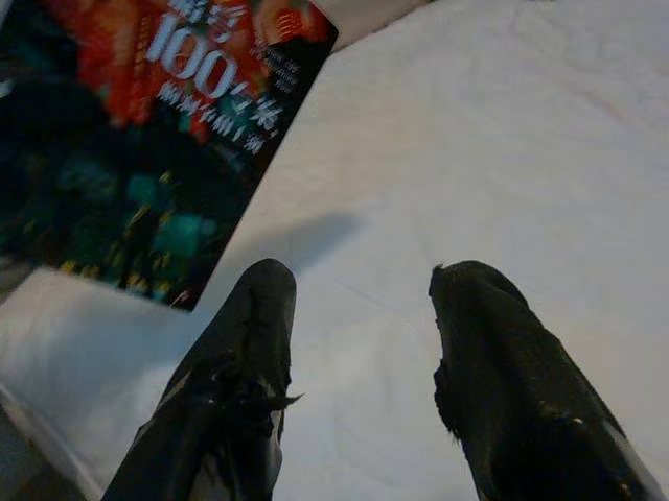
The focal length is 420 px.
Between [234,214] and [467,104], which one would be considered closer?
[234,214]

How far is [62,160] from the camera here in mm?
218

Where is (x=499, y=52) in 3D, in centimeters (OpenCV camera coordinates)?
(25.7, -30.3, 65.7)

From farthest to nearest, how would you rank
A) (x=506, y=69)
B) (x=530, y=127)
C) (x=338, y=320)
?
(x=506, y=69) > (x=530, y=127) > (x=338, y=320)

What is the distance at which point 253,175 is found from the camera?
266mm

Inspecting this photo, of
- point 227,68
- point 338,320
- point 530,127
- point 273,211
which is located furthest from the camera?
point 530,127

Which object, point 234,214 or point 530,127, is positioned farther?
point 530,127

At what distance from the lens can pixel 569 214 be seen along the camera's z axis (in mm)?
353

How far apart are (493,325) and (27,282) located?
0.42m

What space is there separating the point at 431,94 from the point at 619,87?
22.7 centimetres

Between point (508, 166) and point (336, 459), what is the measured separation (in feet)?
1.05

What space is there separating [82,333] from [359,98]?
433mm

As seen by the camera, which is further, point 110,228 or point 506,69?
point 506,69

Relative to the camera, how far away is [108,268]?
0.25 m

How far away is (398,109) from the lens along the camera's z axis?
0.54m

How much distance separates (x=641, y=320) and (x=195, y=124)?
0.981 feet

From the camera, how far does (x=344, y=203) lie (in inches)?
15.60

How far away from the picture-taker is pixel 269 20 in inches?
9.49

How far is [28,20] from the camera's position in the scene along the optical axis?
19.7 centimetres

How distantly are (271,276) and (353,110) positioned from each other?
493 mm

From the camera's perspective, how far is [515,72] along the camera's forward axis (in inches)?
23.23

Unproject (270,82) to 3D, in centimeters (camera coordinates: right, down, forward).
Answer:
(-3.8, -9.8, 25.2)

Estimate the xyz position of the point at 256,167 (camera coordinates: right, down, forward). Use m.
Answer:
(-0.048, -0.050, 0.265)
